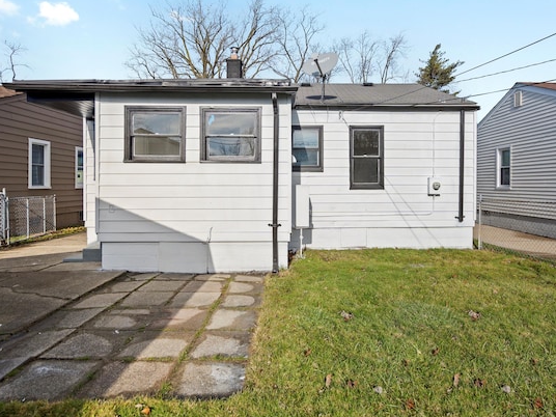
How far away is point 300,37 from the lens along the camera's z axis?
23553mm

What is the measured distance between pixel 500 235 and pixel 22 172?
1382 centimetres

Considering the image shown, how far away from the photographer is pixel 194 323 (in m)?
3.72

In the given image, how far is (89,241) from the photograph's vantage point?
6.87 metres

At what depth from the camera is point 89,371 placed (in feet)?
9.00

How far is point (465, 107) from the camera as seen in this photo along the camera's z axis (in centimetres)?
725

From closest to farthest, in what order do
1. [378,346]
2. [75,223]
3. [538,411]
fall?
1. [538,411]
2. [378,346]
3. [75,223]

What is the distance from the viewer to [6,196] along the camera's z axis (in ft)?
29.8

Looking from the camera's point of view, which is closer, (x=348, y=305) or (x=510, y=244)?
(x=348, y=305)

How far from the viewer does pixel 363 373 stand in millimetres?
2566

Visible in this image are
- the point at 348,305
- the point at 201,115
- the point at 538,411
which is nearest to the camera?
the point at 538,411

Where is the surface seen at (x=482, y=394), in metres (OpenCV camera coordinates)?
(1.39, 1.26, 2.30)

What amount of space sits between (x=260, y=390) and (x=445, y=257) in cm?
548

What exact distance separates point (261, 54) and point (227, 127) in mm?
18567

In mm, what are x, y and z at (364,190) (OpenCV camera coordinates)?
(1941, -413, 7515)

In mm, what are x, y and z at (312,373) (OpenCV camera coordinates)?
(262, 1223, 2577)

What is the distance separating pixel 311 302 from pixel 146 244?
3121 mm

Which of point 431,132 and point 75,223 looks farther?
point 75,223

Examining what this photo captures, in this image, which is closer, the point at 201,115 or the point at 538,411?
the point at 538,411

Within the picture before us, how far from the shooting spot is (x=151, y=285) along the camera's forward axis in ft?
16.8

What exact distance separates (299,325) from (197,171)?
319 cm

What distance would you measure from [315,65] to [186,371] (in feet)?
21.8

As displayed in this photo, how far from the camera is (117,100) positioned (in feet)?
18.3
